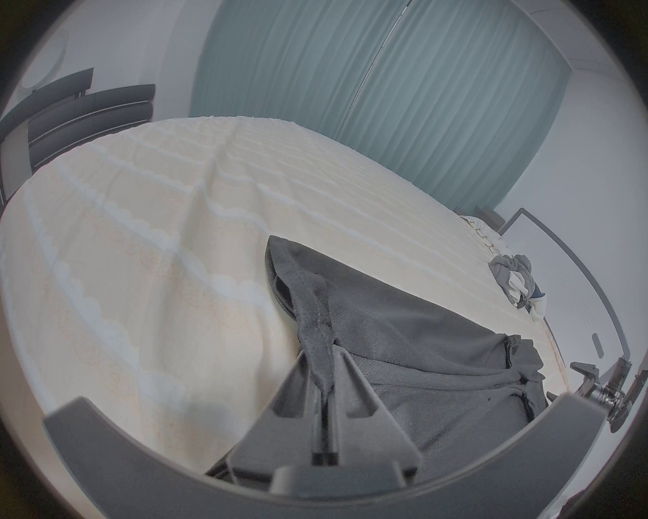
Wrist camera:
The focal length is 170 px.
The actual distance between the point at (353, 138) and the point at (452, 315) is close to 154.2 centimetres.
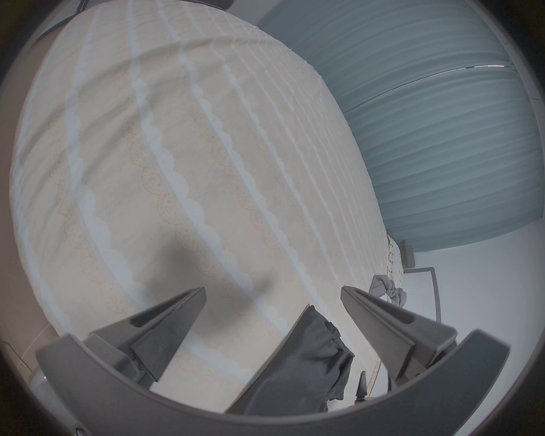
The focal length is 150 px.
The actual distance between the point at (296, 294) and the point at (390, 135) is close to 156.0 centimetres.
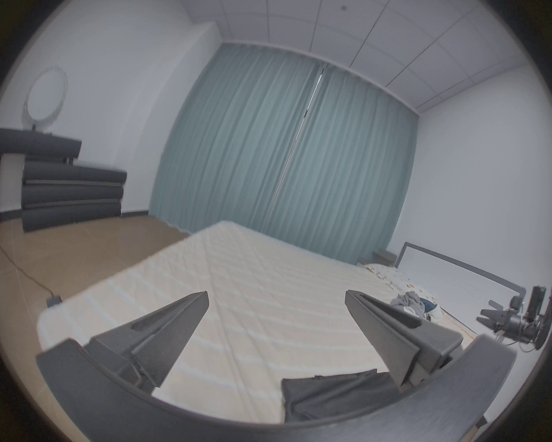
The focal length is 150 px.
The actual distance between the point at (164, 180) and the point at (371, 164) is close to 268.2 centimetres.
